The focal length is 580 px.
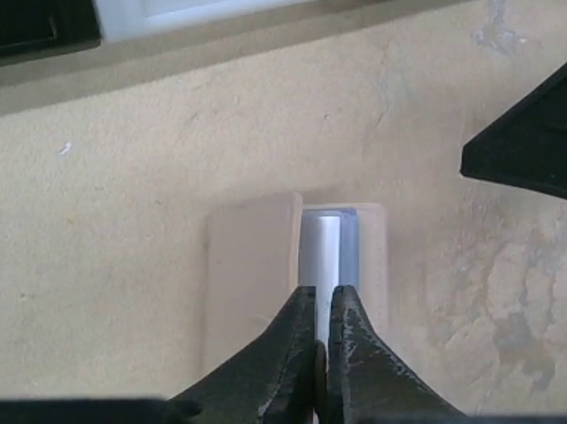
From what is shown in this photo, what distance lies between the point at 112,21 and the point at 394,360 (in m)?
0.182

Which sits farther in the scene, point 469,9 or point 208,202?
point 469,9

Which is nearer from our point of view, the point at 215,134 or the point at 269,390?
the point at 269,390

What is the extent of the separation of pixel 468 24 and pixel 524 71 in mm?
44

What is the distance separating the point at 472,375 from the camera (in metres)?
0.291

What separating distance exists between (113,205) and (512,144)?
16.3 cm

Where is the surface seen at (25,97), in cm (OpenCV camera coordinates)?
(-10.3, -4.7, 24.7)

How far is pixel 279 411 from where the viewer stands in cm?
7.3

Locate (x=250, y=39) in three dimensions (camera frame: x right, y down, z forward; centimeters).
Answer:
(-1.5, -8.2, 27.6)

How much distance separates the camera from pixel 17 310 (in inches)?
9.38

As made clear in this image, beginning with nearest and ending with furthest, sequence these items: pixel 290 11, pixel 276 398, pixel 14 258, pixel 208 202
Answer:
pixel 276 398
pixel 14 258
pixel 208 202
pixel 290 11

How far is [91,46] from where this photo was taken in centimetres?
23.1

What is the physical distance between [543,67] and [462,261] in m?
0.131

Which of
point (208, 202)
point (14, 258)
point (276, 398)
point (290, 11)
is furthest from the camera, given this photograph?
point (290, 11)

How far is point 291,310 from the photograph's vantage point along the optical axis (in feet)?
0.400

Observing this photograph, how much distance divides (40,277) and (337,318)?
16.5 centimetres

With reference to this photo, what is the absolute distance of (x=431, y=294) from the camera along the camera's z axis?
0.289 m

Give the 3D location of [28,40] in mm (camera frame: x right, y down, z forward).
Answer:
(-91, -62, 219)

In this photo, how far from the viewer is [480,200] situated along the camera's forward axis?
0.302 meters

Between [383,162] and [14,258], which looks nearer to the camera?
[14,258]

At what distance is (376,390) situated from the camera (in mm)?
80

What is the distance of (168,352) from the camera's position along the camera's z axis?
252 mm

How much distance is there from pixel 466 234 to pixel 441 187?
29 mm
